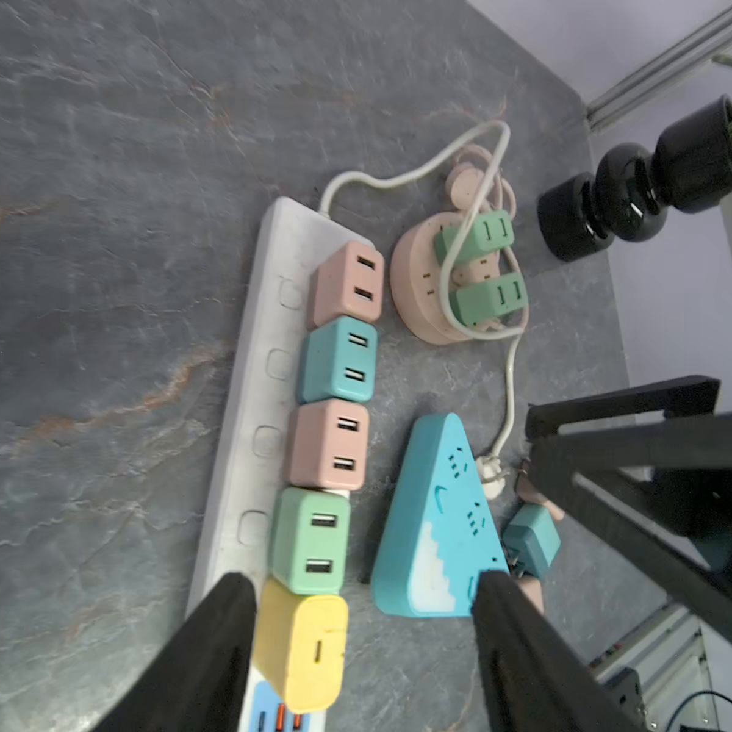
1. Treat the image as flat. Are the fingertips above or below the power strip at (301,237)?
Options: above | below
below
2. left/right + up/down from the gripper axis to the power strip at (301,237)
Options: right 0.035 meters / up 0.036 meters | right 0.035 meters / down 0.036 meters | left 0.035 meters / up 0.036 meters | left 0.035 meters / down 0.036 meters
left 0.035 meters / up 0.036 meters
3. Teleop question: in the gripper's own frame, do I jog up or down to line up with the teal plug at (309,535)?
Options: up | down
down
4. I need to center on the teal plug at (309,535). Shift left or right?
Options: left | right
left
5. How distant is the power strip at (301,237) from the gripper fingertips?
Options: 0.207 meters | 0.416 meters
0.207 meters
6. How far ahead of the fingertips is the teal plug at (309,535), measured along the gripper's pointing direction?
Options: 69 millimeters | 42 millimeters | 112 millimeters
69 millimeters
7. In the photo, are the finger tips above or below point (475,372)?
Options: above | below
below
